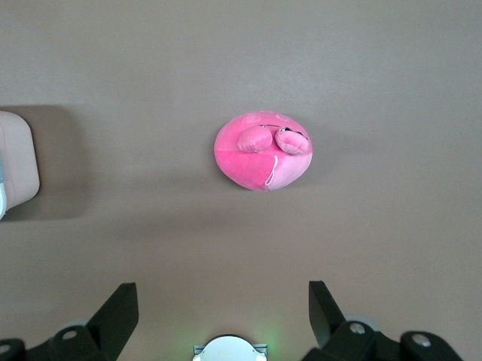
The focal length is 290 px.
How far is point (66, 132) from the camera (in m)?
0.637
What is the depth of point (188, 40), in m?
0.598
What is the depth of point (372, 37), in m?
0.593
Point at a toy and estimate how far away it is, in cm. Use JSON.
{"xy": [263, 150], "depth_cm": 48.3}
